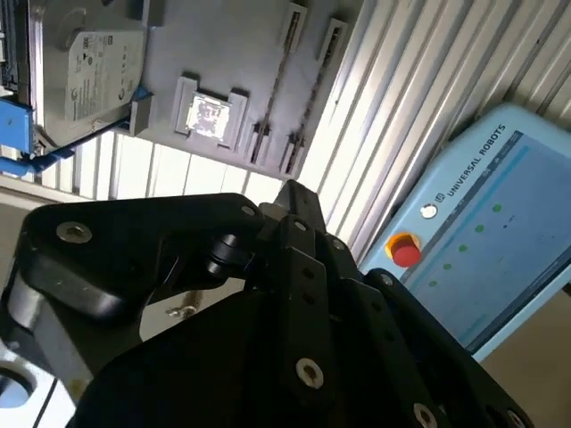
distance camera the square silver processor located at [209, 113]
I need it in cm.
33.2 centimetres.
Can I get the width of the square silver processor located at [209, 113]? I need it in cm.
3.7 centimetres.
